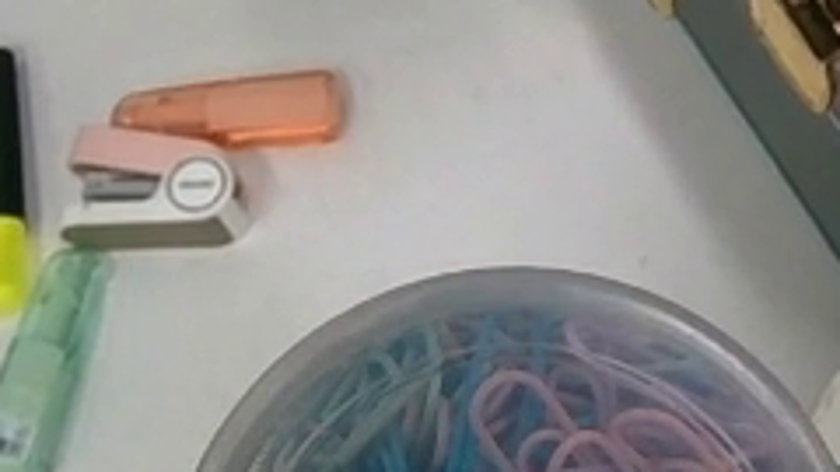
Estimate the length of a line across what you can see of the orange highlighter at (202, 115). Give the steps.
True size ≈ 8.6 cm
Endpoints: (113, 122), (344, 105)
Size in pixels = √((344 - 113)² + (122 - 105)²) = 232 px
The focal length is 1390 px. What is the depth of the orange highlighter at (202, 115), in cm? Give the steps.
Distance from the camera = focal length × true size / size in pixels = 1390 × 8.6 / 232 = 51.5 cm
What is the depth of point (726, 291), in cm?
48.7
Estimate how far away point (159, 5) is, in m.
0.53
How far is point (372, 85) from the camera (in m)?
0.52
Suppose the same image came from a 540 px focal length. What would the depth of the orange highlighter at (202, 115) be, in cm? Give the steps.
Distance from the camera = focal length × true size / size in pixels = 540 × 8.6 / 232 = 20.0 cm
